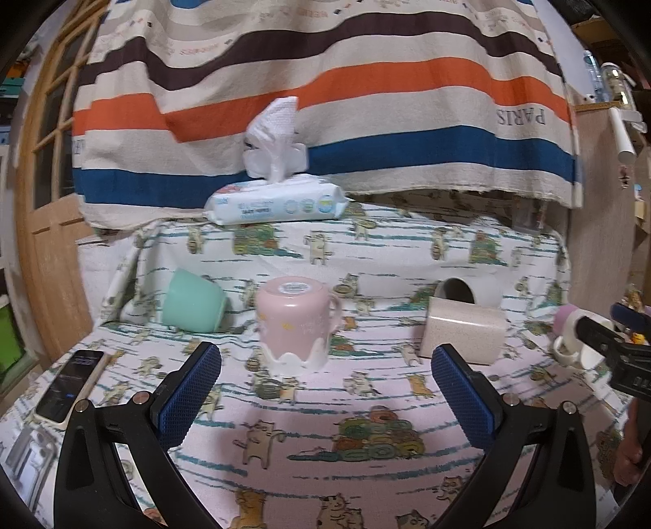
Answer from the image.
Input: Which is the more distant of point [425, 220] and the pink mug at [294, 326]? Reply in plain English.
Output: Point [425, 220] is the farther one.
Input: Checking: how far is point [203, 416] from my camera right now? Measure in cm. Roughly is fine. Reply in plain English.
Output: About 19 centimeters from the camera.
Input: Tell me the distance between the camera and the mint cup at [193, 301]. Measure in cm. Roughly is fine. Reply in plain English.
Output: Somewhere near 32 centimeters.
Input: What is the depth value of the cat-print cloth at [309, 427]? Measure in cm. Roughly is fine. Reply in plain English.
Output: I'd say 19 centimeters.
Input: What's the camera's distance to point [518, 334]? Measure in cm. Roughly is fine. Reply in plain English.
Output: Estimated at 30 centimeters.
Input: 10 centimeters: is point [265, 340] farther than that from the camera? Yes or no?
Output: Yes.
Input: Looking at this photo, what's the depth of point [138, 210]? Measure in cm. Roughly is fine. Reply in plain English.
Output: Estimated at 34 centimeters.
